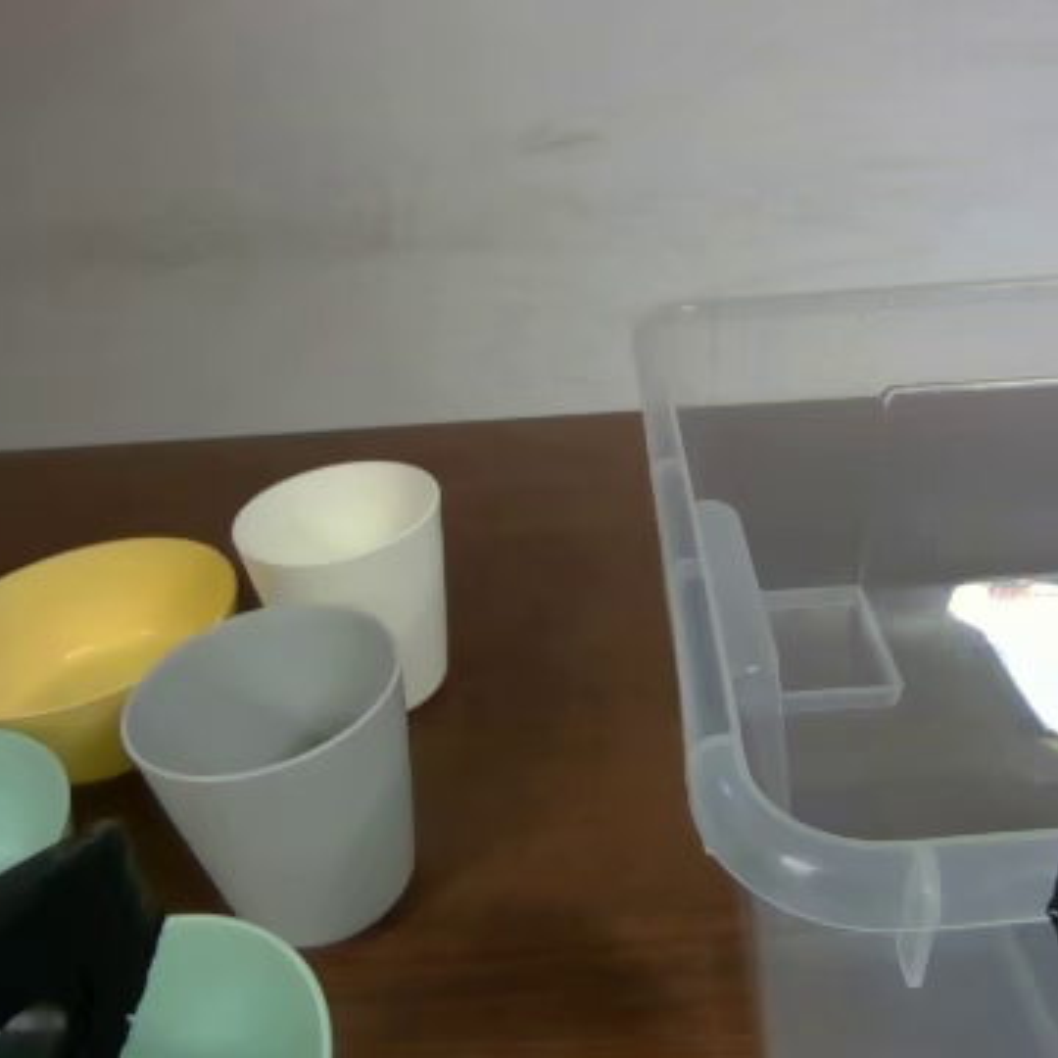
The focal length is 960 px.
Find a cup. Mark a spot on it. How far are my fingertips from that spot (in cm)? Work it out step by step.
Where the fingertips would meet: pixel (606, 869), depth: about 9.5 cm
Cup: pixel (339, 530), depth: about 37.7 cm
Forward = object depth - fingertip depth = 37.7 - 9.5 = 28.2 cm
Right of the fingertips: about -10.8 cm
Down from the fingertips: about -3.4 cm
Total distance = sqrt(forward^2 + right^2 + down^2) = sqrt(28.2^2 + (-10.8)^2 + (-3.4)^2) = 30.4 cm
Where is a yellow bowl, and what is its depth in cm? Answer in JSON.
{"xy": [33, 659], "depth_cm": 40.0}
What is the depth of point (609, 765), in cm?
34.8
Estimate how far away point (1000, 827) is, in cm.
30.5
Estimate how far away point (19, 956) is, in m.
0.074
